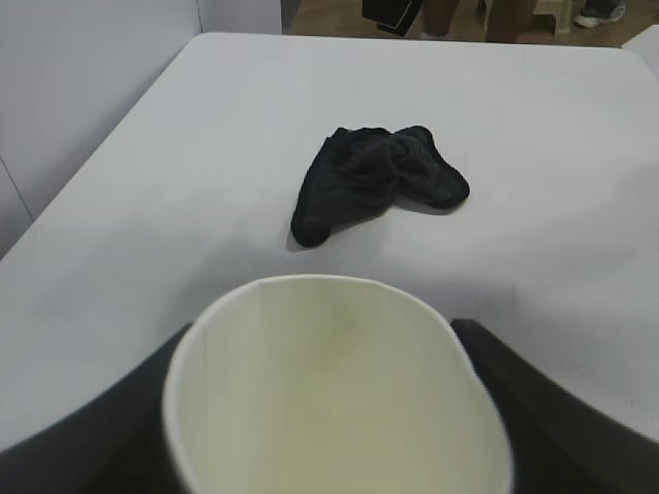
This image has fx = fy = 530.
Question: Report the depth value at the spot at pixel 320,112. I need it in cm. A rough figure will do. Spell it out.
Answer: fifty-seven centimetres

Question: Estimate the camera's range to the spot at pixel 129,111. I need it in cm. A rough figure will do. Spell it out.
Answer: fifty-nine centimetres

Question: Between the spot at pixel 459,423 and the spot at pixel 544,241, how much farther out is the latter (cm)? A rough figure will do. Spell it out.
Answer: twenty-nine centimetres

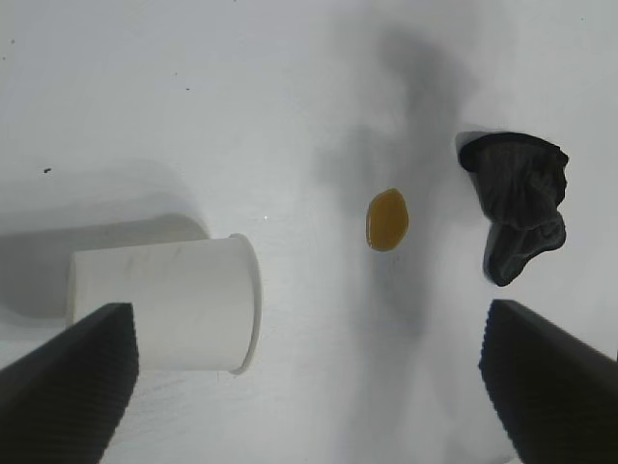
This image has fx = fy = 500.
Question: Report the depth value at the spot at pixel 314,392. I need it in cm. A rough figure will do. Spell it out.
Answer: thirty-six centimetres

Question: Estimate the camera's range to the spot at pixel 263,240. I need it in cm. A rough figure will do. Spell it out.
Answer: thirty-one centimetres

Question: Between the spot at pixel 454,281 and the spot at pixel 567,188, how much farther out is the latter (cm)? A rough figure will do. Spell it out.
Answer: nine centimetres

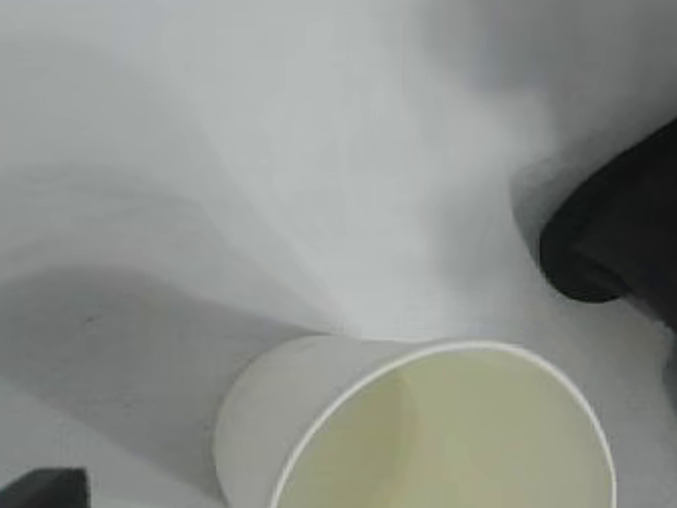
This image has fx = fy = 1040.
Question: Report the depth value at the spot at pixel 35,39. I need it in cm. A rough figure will do. Spell it out.
Answer: twenty-three centimetres

Question: Estimate the camera's range to the spot at pixel 201,432. I need it in cm. A rough figure will do. Spell it out.
Answer: twenty-five centimetres

